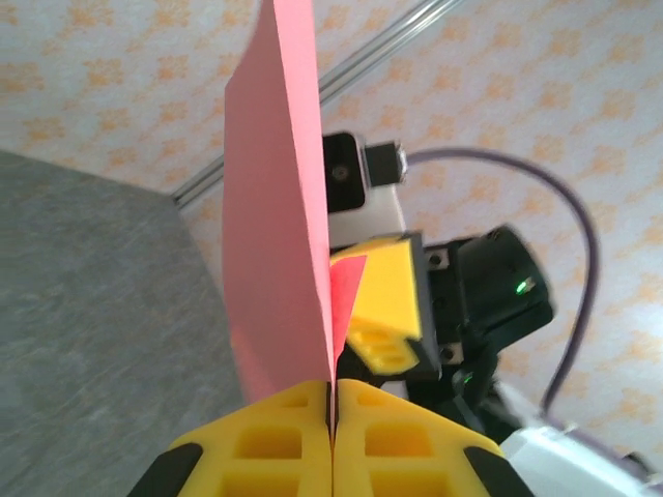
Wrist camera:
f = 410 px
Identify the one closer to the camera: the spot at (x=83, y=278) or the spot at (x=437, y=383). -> spot at (x=437, y=383)
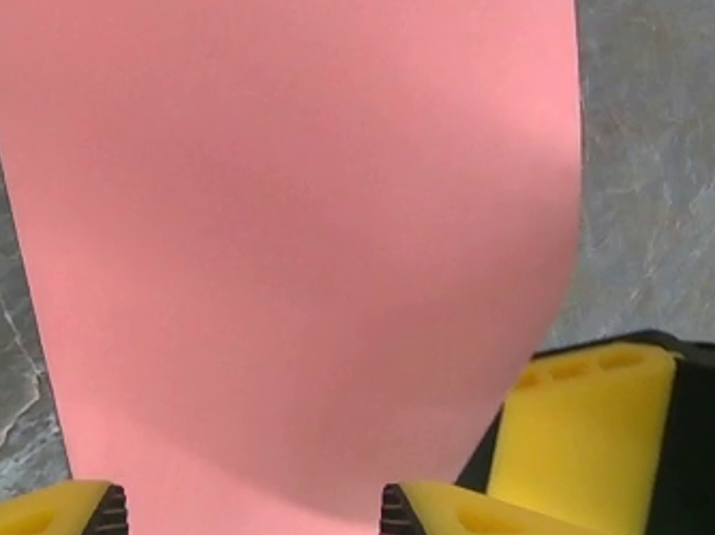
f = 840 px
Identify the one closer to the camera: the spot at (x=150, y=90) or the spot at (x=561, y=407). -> spot at (x=150, y=90)
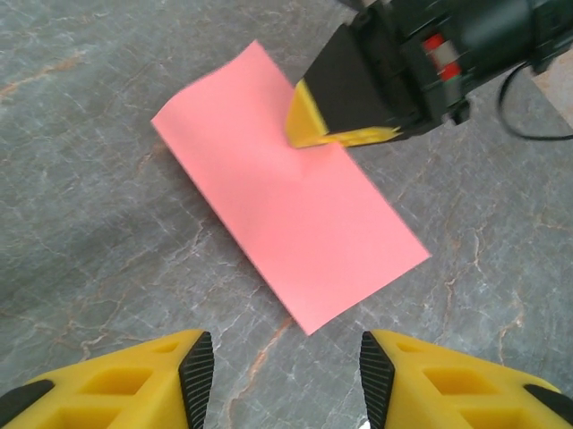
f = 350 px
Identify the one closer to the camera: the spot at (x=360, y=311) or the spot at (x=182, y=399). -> spot at (x=182, y=399)
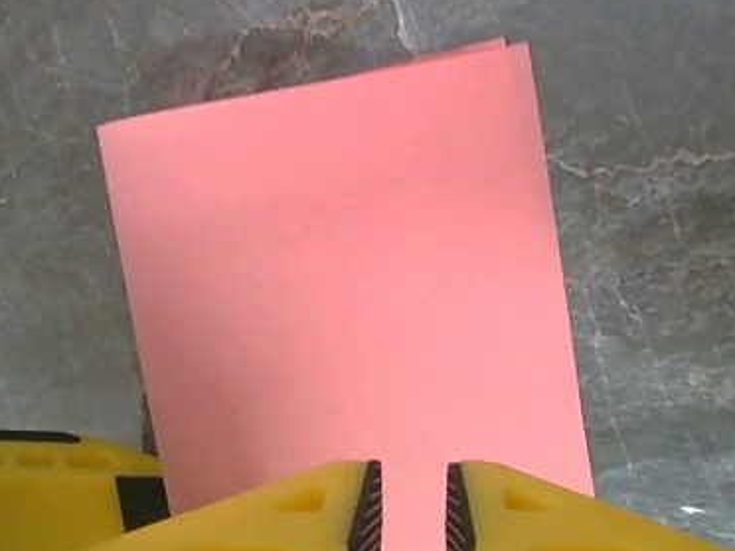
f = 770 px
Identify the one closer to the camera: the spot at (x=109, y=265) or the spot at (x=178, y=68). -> spot at (x=178, y=68)
